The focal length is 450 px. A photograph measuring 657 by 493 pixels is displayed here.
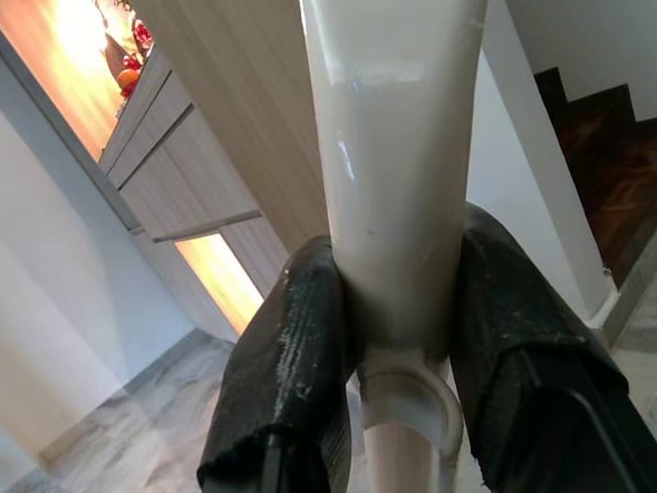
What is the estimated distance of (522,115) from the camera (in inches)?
41.23

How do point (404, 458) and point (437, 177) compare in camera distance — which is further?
point (404, 458)

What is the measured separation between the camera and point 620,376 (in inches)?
2.54

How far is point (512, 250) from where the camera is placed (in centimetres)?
7.2

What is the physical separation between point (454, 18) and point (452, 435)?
0.065 metres

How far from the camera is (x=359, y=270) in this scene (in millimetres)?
72

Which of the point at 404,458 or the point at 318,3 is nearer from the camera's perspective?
the point at 318,3

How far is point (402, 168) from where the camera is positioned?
2.49 inches

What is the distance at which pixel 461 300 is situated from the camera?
0.072m

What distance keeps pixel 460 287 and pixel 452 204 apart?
14 millimetres

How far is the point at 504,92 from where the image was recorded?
1028 millimetres

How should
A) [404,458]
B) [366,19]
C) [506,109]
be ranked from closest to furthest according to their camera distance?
[366,19] < [404,458] < [506,109]

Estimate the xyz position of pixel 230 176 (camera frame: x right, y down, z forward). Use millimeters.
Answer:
(-259, -184, 1195)

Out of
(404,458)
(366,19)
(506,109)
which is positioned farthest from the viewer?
(506,109)

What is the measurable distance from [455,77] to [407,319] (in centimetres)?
3.7

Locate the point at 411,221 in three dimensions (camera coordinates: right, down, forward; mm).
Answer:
(12, -4, 66)

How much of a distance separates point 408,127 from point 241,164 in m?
1.115

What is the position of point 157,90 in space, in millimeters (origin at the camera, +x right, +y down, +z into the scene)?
(-474, -433, 1252)

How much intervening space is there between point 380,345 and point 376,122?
0.037m

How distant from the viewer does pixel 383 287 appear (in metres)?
0.072

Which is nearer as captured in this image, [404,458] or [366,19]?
[366,19]

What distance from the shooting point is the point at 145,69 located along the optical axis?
1242 mm
